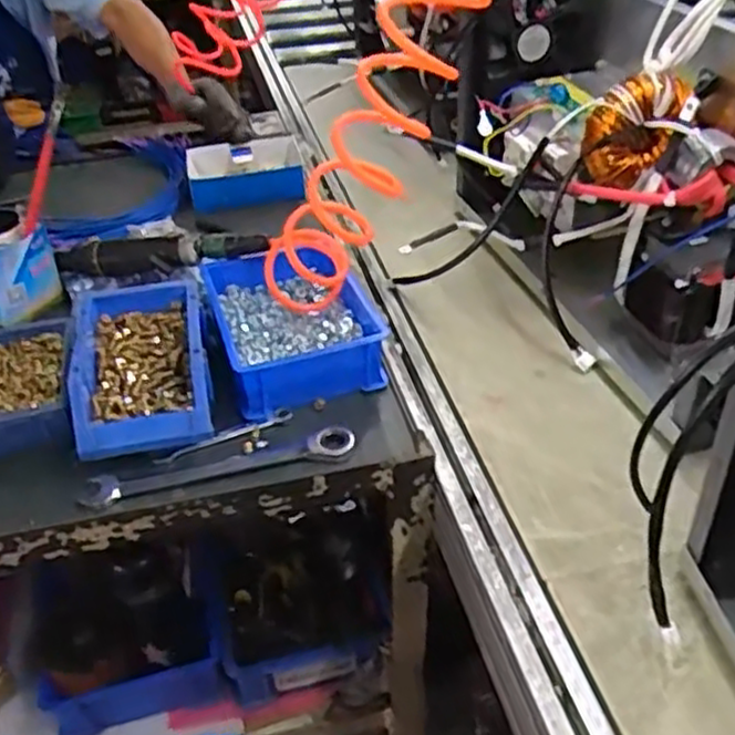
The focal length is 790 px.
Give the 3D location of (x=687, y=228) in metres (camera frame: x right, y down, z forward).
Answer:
(0.293, -0.127, 0.722)

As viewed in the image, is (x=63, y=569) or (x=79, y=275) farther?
(x=63, y=569)

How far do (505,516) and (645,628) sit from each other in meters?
0.135

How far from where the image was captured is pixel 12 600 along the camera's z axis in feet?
3.345

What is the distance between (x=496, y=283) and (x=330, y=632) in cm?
45.6

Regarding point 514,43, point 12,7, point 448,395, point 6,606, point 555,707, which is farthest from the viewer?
point 12,7

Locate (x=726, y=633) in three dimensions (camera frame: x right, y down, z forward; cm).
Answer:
(24.8, 18.3, 55.7)

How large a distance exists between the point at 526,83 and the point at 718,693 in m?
0.692

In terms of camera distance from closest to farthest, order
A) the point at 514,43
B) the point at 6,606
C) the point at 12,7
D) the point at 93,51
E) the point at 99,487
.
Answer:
the point at 99,487 < the point at 514,43 < the point at 6,606 < the point at 12,7 < the point at 93,51

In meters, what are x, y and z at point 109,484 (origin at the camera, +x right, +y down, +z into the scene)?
(-0.221, 0.100, 0.677)

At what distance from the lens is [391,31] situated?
23.98 inches

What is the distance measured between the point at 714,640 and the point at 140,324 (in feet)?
1.859

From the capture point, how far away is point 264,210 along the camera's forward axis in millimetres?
1095

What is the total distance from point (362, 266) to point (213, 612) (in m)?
0.475

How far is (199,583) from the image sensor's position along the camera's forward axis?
1.055m

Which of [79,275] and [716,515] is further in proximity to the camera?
[79,275]

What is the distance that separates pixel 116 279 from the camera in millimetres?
894

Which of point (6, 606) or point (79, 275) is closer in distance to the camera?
point (79, 275)

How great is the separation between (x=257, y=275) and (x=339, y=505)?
0.934 ft

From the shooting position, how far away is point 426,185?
1.106 metres

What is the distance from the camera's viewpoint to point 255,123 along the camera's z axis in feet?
4.357

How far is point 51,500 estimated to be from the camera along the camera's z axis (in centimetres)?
66.1

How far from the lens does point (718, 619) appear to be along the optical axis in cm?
56.4
